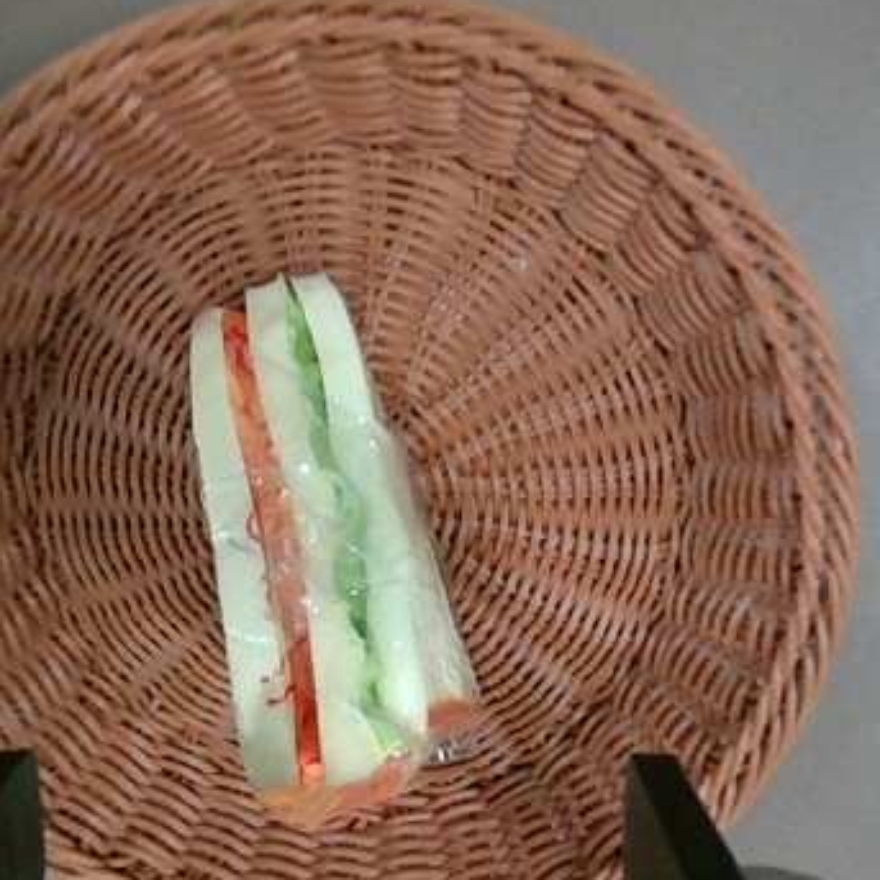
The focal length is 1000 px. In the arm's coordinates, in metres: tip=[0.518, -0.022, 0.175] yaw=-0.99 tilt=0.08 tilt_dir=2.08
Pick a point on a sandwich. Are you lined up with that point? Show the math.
Sandwich: at (316, 565)
Where the gripper would land: (385, 629)
Error right in the picture ~ -0.018 m
Error up in the picture ~ 0.012 m
Picture right, in the arm's axes = (cos(yaw), sin(yaw)) = (cos(-0.99), sin(-0.99)) = (0.549, -0.836)
Picture up, in the arm's axes = (-sin(yaw), cos(yaw)) = (0.836, 0.549)
Move = error right * picture right + error up * picture up = -0.018 * (0.549, -0.836) + 0.012 * (0.836, 0.549) = (0.000, 0.022) m
Target = tip + move = (0.518, -0.022) + (0.000, 0.022) = (0.518, 0.000) m
Distance to move = sqrt(0.000**2 + 0.022**2) = 0.022 m
Lined up (within 0.02 m)? 0.022 >= 0.02, so no
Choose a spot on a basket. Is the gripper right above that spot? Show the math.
Basket: at (614, 334)
Where the gripper would land: (385, 629)
Error right in the picture ~ 0.063 m
Error up in the picture ~ 0.063 m
Picture right, in the arm's axes = (cos(yaw), sin(yaw)) = (cos(-0.99), sin(-0.99)) = (0.549, -0.836)
Picture up, in the arm's axes = (-sin(yaw), cos(yaw)) = (0.836, 0.549)
Move = error right * picture right + error up * picture up = 0.063 * (0.549, -0.836) + 0.063 * (0.836, 0.549) = (0.087, -0.018) m
Target = tip + move = (0.518, -0.022) + (0.087, -0.018) = (0.605, -0.040) m
Distance to move = sqrt(0.087**2 + (-0.018)**2) = 0.089 m
Lined up (within 0.02 m)? 0.089 >= 0.02, so no
